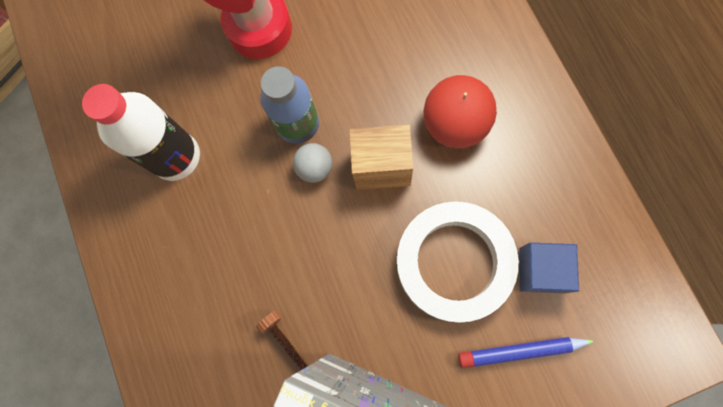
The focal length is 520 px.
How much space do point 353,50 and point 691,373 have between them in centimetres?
46.4

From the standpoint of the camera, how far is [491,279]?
0.504 meters

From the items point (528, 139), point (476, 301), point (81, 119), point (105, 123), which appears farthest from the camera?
point (81, 119)

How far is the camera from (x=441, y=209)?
0.505 meters

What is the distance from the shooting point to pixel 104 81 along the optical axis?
58.3cm

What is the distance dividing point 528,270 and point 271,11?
0.368 meters

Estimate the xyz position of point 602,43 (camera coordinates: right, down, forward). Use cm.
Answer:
(32.5, -21.6, 70.0)

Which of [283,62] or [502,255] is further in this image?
[283,62]

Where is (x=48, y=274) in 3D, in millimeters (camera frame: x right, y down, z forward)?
(-791, 178, 1309)

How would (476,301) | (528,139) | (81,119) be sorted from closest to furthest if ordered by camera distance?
(476,301)
(528,139)
(81,119)

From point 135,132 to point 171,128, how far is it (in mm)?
46

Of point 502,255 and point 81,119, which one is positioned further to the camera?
point 81,119

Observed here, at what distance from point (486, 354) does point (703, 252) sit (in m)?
0.390

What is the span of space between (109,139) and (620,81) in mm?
627

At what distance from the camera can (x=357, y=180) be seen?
1.651ft

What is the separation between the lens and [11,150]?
4.551 feet

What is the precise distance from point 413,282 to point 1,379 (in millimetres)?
1252

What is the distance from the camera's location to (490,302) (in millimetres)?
484

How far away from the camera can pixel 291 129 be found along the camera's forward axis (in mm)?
512

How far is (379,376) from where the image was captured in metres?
0.493

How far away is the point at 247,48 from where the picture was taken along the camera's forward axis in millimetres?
551

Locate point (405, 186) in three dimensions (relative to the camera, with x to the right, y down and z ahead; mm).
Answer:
(45, -18, 536)

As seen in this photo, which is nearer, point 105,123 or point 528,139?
point 105,123
